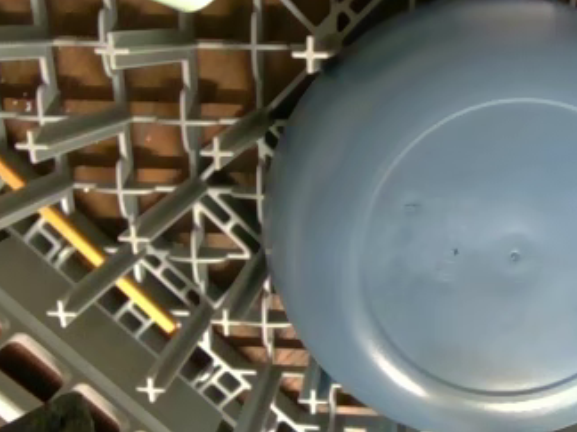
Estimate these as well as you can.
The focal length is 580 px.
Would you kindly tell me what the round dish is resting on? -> A grey rack with prongs
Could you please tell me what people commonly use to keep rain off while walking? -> An umbrella
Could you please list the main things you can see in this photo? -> Round blue dish, grey rack, thin orange stick
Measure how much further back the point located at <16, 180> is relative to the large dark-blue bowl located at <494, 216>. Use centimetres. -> 12.9
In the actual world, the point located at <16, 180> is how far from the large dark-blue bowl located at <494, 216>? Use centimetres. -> 25.6
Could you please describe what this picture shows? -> It is a close-up view from above of a smooth, round blue piece of tableware on a grey pronged rack, with a thin orange stick lying to the left and a brown surface visible through the gaps.
